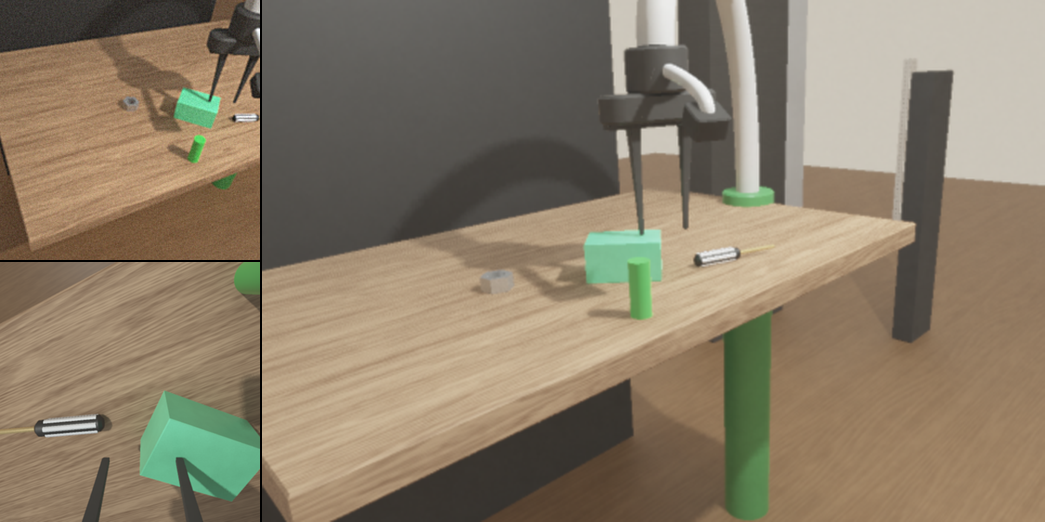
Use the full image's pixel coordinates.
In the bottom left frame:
How much distance lies between the box at x=202, y=447 and point x=233, y=296, point to point?
Roughly 113 millimeters.

How far off is the screwdriver at x=58, y=426 from whoever took this picture?
Roughly 191 millimeters.

When you look at this photo, can you tell me which of the two, point x=115, y=279 or point x=66, y=497, is positioned farther away from the camera that took it?
Point x=66, y=497.

Please report the distance between the lens and the box at x=202, y=447.
Roughly 152 millimeters.

How far from the camera would you say point x=74, y=514 is?
Roughly 267 millimeters.

I want to know how far point x=146, y=406 is from the camera.
Roughly 194 millimeters.

How far off is point x=1, y=520 from whoever took this picture?
Roughly 280 millimeters.

